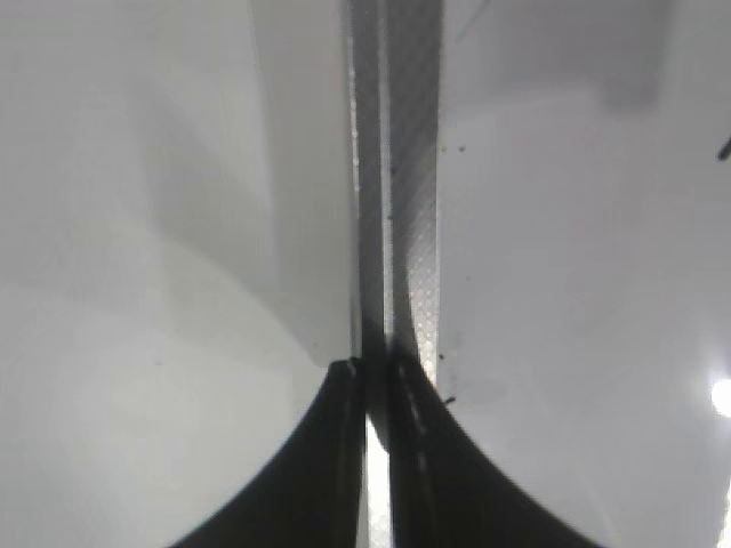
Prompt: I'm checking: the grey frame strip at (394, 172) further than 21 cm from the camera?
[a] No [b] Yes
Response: [a]

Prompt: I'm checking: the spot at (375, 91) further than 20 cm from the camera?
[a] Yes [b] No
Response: [b]

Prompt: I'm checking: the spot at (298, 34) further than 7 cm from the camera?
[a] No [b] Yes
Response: [b]

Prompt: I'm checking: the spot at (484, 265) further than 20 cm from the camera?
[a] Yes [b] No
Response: [b]

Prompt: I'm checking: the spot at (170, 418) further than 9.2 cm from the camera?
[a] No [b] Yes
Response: [b]

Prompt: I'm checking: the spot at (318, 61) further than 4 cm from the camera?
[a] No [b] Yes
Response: [b]

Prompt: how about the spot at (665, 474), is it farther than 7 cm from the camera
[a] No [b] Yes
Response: [b]

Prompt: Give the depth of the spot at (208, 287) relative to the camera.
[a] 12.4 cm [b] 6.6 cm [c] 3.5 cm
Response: [a]

